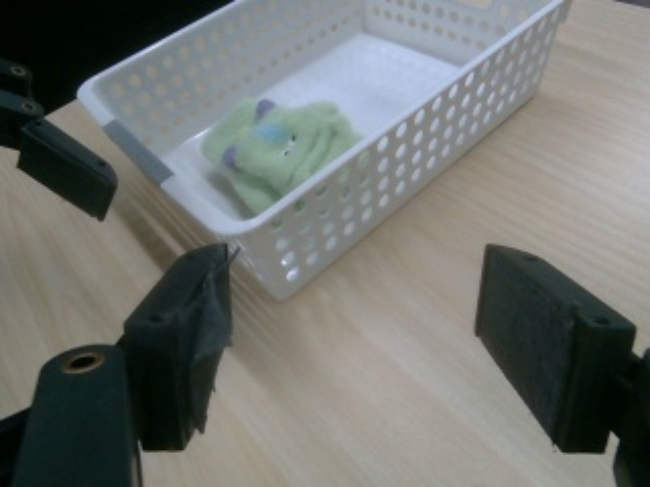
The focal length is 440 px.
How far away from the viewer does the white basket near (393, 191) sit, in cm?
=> 27.8 centimeters.
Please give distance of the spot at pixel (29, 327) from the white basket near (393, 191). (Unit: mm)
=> 257 millimeters.
